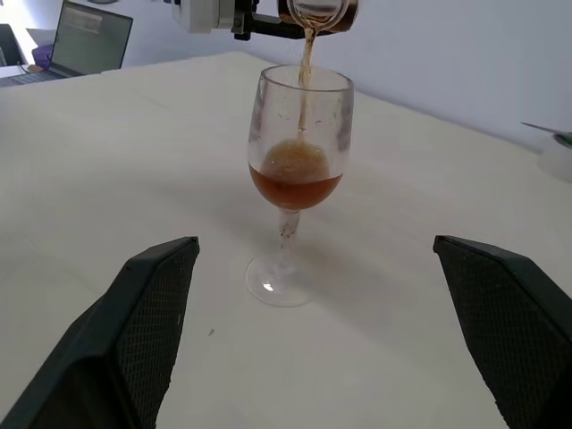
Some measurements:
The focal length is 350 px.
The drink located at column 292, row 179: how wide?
Approximately 2.0 inches
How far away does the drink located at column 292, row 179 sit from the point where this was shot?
Approximately 9.1 inches
